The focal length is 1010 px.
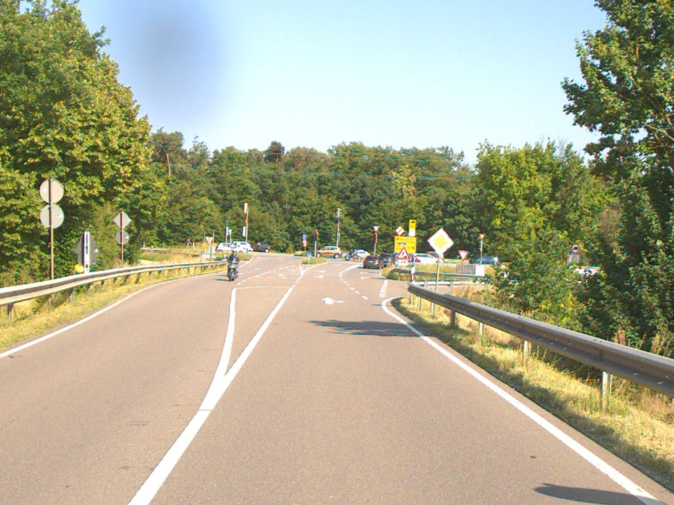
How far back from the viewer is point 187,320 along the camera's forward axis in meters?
23.2

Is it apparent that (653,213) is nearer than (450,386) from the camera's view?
No

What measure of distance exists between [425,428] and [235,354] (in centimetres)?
695

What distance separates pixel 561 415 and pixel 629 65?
872cm

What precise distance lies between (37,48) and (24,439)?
43.6ft

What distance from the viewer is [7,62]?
66.3ft

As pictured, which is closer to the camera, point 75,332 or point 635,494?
point 635,494

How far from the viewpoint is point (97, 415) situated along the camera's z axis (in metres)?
9.67

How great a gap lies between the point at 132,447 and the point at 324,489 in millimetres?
2039

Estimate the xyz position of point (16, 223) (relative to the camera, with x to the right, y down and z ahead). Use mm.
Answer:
(-11781, -1018, 37250)

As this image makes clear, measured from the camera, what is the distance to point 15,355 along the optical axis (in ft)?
49.5

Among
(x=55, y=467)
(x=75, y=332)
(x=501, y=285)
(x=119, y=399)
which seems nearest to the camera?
(x=55, y=467)

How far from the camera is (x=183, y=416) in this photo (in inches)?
382

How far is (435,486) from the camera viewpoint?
6839 mm

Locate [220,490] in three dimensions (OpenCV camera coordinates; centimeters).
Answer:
(-77, 151, 670)

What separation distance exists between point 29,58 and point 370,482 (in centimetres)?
1505

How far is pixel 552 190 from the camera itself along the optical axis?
70.8 meters

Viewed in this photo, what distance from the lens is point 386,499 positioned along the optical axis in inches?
256

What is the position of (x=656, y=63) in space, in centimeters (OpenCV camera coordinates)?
(533, -300, 1675)

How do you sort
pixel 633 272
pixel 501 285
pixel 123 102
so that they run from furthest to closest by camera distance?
pixel 123 102
pixel 501 285
pixel 633 272

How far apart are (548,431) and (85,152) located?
33.0 metres

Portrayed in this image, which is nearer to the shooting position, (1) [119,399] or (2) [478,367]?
(1) [119,399]

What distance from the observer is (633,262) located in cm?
1696
